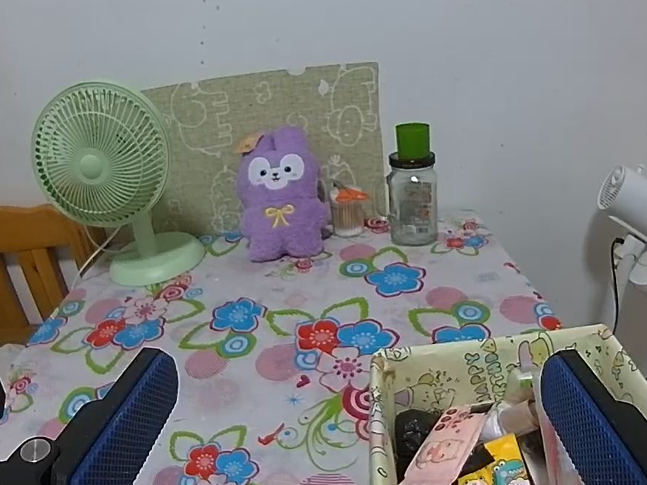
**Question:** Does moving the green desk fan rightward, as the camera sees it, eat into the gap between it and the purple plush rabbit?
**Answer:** yes

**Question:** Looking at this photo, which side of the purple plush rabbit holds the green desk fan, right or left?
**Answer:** left

